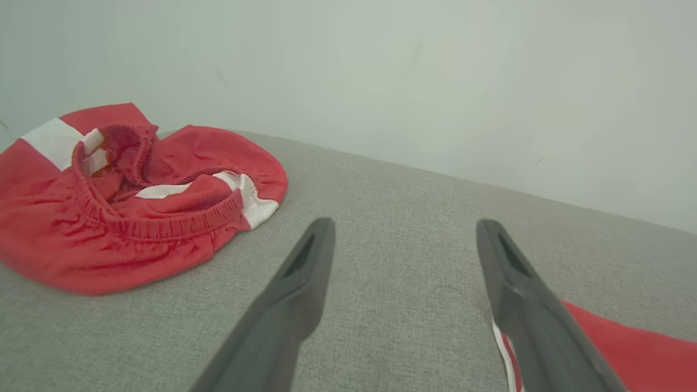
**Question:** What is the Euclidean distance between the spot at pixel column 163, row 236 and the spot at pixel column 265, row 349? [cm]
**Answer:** Approximately 21.6 centimeters.

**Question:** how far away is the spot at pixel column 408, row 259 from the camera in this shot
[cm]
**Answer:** Roughly 28.3 centimeters from the viewpoint.

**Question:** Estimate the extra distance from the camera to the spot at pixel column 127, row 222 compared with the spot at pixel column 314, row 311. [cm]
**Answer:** Roughly 16.2 centimeters.

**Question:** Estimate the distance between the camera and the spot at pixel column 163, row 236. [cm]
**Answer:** Around 25.2 centimeters.

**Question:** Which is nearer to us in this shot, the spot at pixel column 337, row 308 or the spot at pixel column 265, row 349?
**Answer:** It's the spot at pixel column 265, row 349.

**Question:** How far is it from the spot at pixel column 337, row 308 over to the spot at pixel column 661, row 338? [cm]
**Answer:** It's about 23.9 centimeters.

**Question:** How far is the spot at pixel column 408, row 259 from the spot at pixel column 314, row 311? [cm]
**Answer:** Just about 20.8 centimeters.

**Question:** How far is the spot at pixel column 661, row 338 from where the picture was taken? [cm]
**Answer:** Looks like 22.0 centimeters.

